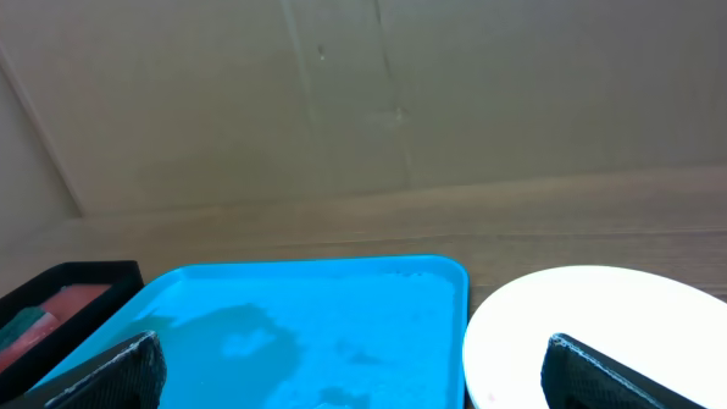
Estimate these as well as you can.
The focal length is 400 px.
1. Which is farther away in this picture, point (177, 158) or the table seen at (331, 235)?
I'd go with point (177, 158).
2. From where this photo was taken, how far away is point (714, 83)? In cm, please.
That's 47.8 cm.
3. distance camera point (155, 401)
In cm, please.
It's 9.0 cm away.
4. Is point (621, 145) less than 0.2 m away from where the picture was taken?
no
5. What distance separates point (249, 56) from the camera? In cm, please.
That's 64.2 cm.
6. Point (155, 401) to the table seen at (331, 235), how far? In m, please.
About 0.476 m.
